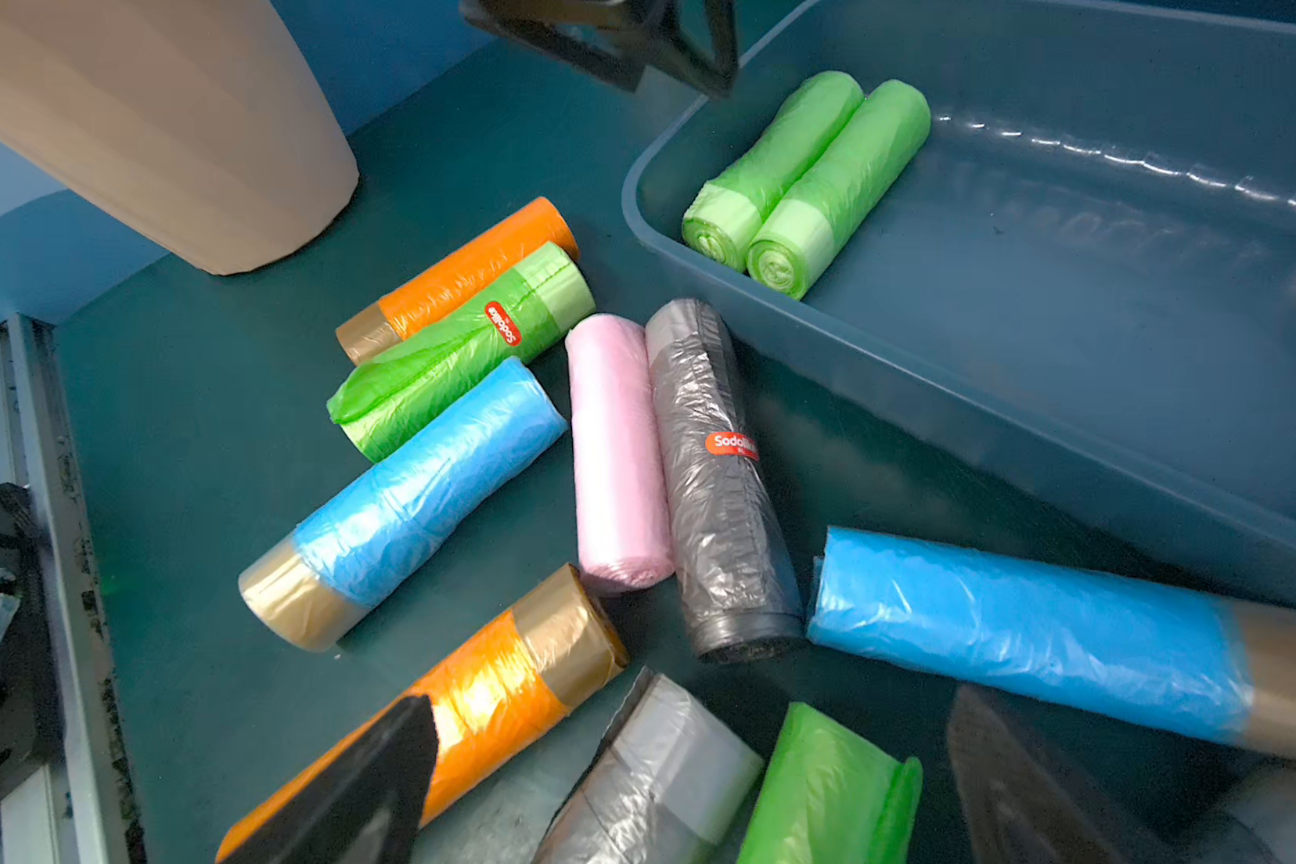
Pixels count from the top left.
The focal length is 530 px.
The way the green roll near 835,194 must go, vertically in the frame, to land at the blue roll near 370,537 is down.
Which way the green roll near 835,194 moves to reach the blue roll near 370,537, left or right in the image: left.
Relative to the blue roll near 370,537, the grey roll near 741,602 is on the right in the image.
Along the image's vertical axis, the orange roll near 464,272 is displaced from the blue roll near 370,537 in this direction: up.
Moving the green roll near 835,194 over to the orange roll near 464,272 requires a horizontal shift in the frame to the left.
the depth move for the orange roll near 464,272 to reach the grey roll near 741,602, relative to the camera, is closer
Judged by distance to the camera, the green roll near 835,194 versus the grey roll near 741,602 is farther.
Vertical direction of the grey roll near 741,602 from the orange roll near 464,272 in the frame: down
